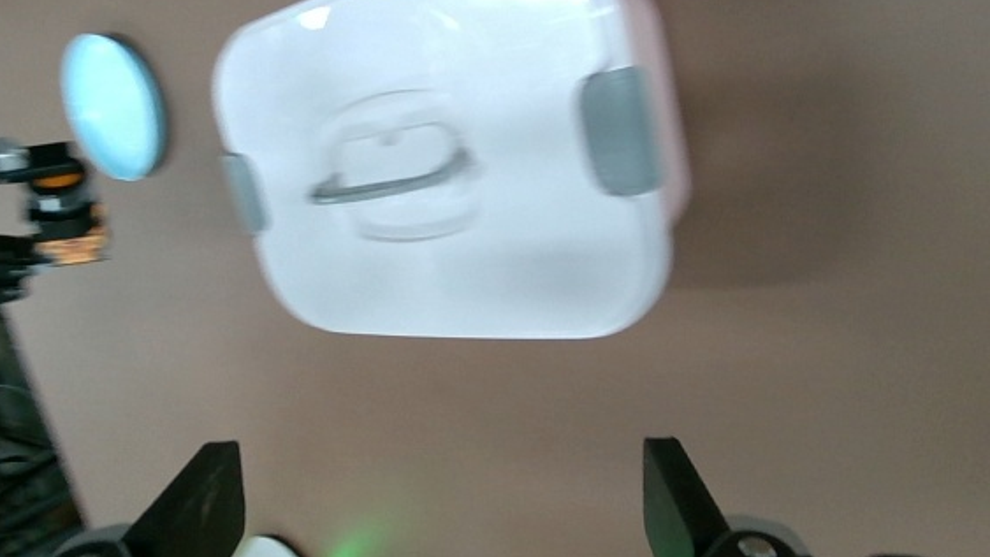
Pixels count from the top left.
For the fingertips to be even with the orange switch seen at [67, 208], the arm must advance 27 cm.
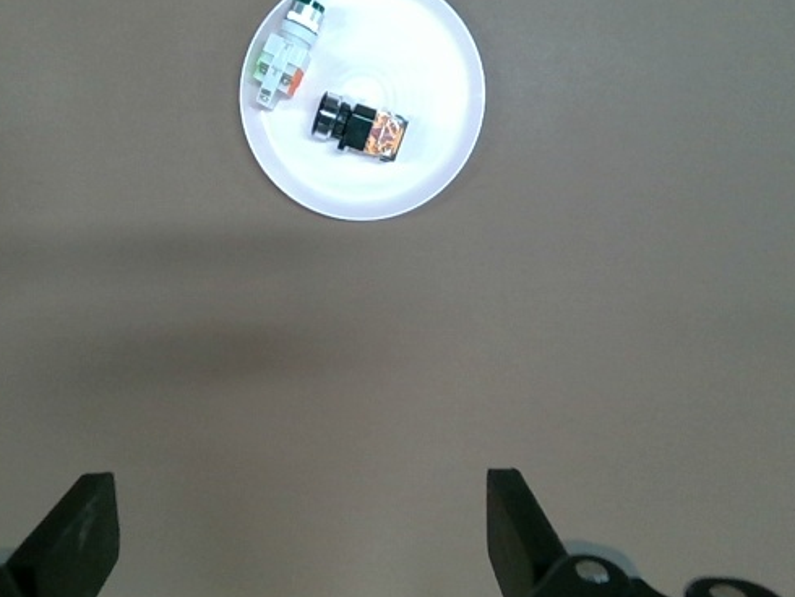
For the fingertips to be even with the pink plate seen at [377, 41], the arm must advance 34 cm.
